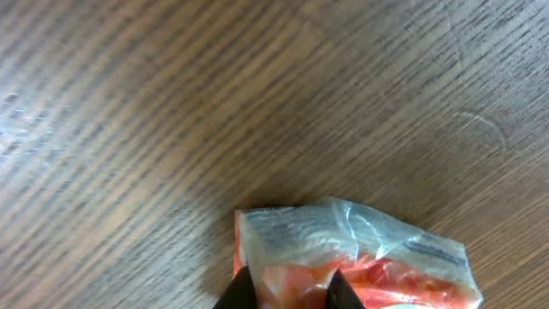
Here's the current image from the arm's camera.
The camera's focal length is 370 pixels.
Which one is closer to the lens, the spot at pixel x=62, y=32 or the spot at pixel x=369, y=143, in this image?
The spot at pixel x=62, y=32
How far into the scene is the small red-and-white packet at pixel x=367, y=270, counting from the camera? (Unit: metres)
0.095 m
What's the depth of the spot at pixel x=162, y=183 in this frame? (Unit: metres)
0.094 m
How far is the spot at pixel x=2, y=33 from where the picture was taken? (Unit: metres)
0.072 m
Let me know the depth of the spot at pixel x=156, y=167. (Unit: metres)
0.092 m
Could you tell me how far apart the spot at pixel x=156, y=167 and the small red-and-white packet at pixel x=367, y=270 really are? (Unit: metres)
0.060 m
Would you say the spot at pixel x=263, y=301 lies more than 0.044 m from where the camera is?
Yes
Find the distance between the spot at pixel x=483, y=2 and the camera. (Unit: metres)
0.086 m
